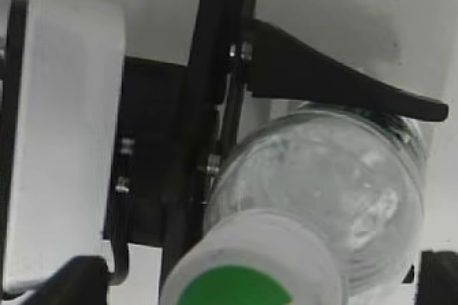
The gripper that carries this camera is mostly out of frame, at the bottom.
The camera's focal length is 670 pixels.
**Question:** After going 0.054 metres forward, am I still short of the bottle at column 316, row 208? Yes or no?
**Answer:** no

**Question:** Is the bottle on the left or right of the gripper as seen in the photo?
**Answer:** right

